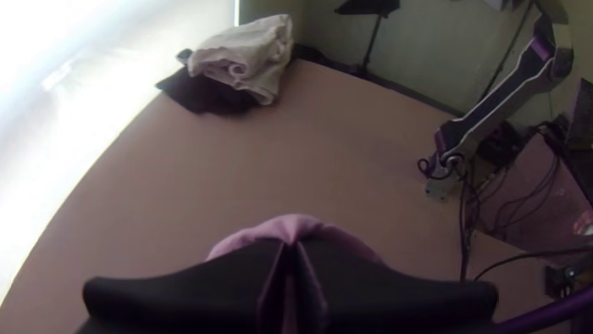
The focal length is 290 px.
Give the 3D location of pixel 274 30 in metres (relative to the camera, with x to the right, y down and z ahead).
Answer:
(-0.056, -0.364, 0.717)

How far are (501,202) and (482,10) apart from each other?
130.1 centimetres

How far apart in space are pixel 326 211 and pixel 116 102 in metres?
0.601

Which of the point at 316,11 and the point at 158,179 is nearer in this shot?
the point at 158,179

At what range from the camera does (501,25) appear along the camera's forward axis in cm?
136.5

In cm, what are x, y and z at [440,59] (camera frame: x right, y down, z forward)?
(101.5, -74.4, 177.1)

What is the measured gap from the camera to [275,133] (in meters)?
0.608

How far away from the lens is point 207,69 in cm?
60.8

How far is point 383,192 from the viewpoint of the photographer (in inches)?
21.75

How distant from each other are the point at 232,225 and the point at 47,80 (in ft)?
1.604

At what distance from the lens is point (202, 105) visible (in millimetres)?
619

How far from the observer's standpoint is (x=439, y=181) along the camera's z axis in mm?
533

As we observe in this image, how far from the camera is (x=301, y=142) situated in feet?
1.975

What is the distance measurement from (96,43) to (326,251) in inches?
27.59

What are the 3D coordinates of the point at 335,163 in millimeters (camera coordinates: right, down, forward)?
(77, -8, 580)

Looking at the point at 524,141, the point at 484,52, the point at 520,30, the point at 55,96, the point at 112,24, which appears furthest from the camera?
the point at 484,52

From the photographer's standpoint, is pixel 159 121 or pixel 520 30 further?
pixel 520 30

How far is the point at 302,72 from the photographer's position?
2.472 ft

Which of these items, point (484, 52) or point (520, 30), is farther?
point (484, 52)

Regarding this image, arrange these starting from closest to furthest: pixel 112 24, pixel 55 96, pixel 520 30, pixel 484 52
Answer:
1. pixel 55 96
2. pixel 112 24
3. pixel 520 30
4. pixel 484 52

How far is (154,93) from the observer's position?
2.231 ft

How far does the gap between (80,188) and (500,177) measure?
4.013ft

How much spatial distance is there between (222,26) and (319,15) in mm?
1136
